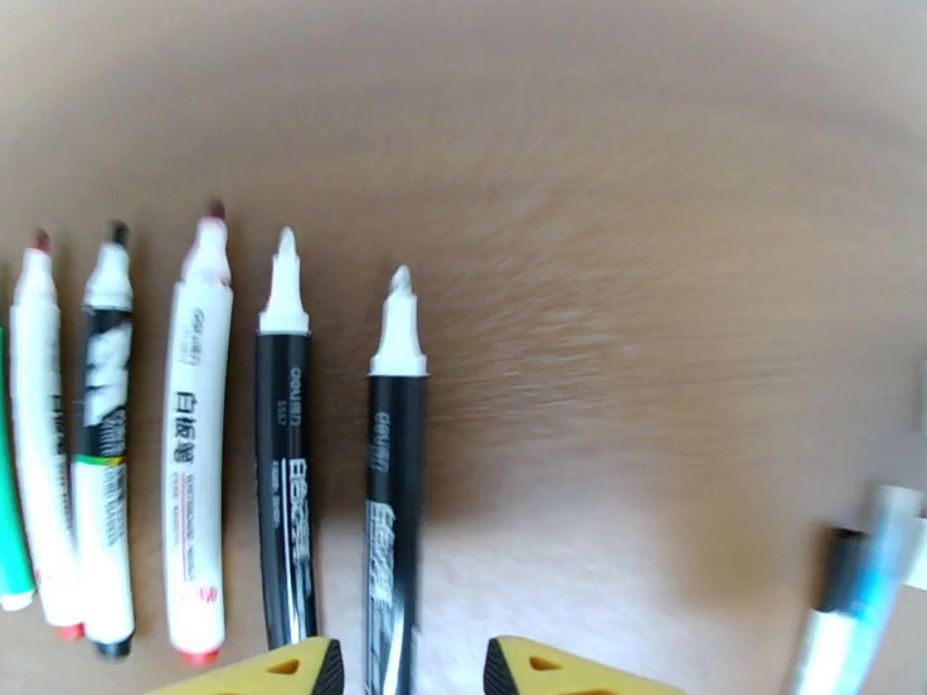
For the white pen @ (x=40, y=442) to be centred across the width of the image, it must move to the right.
Carrying the white pen @ (x=40, y=442) to the black-barrelled plastic marker pen @ (x=397, y=384) means a horizontal move to the right in the frame.
